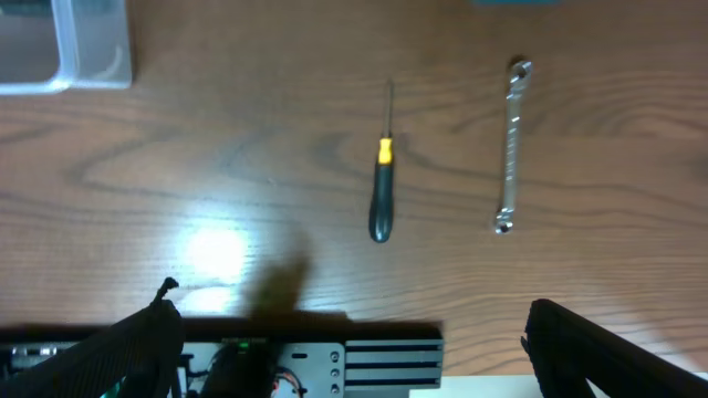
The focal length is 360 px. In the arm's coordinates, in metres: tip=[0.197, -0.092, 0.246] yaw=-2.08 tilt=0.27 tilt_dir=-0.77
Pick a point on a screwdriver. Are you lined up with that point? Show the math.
Screwdriver: at (382, 198)
Going straight down, the gripper lands at: (332, 188)
Offset right in the picture ≈ 0.046 m
Offset up in the picture ≈ -0.007 m
Picture right, in the arm's axes = (cos(yaw), sin(yaw)) = (cos(-2.08), sin(-2.08)) = (-0.487, -0.873)
Picture up, in the arm's axes = (-sin(yaw), cos(yaw)) = (0.873, -0.487)
Move = offset right × picture right + offset up × picture up = 0.046 × (-0.487, -0.873) + (-0.007) × (0.873, -0.487) = (-0.029, -0.037) m
New position = tip + move = (0.197, -0.092) + (-0.029, -0.037) = (0.168, -0.129) m
Length of the move = √((-0.029)² + (-0.037)²) = 0.047 m
Lined up (within 0.02 m)? 0.047 ≥ 0.02, so no
